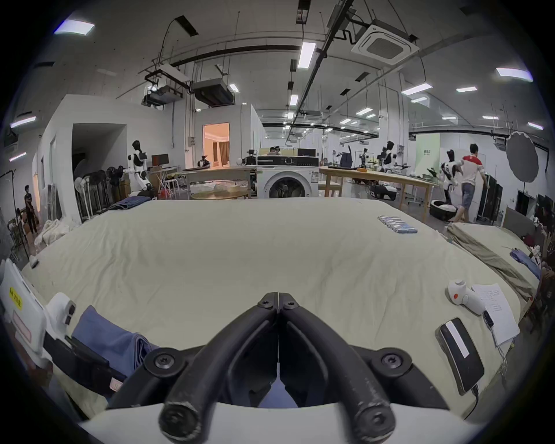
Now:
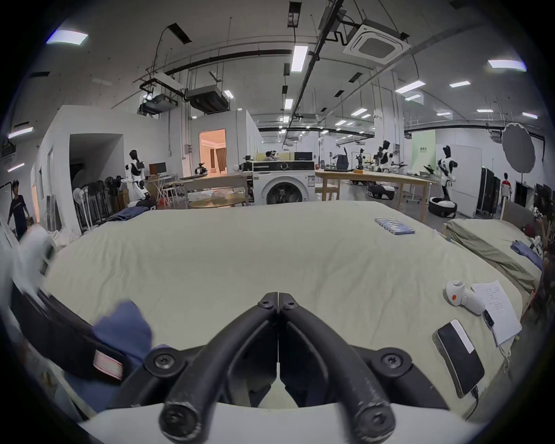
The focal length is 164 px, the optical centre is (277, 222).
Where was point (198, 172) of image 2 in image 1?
[200, 164]
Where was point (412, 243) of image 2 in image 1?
[414, 242]
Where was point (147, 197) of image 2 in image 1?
[149, 188]
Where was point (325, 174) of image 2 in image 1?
[329, 171]
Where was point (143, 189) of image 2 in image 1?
[145, 179]
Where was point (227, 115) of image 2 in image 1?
[232, 109]
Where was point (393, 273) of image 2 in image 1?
[396, 270]
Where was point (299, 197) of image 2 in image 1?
[302, 193]
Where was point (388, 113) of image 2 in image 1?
[393, 114]
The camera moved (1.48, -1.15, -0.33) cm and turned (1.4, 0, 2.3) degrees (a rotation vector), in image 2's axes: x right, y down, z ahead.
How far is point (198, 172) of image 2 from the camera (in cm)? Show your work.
Same point in image 1: (200, 164)
Lens distortion: too large to triangulate
Depth ≈ 327.7 cm
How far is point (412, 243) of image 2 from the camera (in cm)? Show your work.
Same point in image 1: (414, 242)
Lens distortion: too large to triangulate
Depth ≈ 47.0 cm
